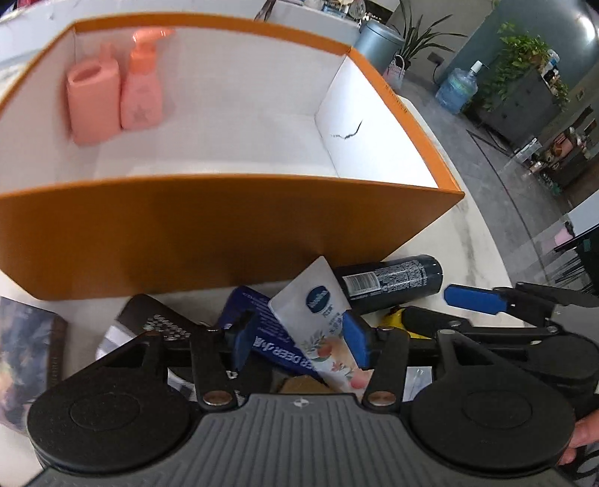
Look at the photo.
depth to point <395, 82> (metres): 1.501
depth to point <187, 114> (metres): 0.249
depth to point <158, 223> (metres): 0.103
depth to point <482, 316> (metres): 0.280
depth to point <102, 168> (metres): 0.186
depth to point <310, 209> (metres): 0.130
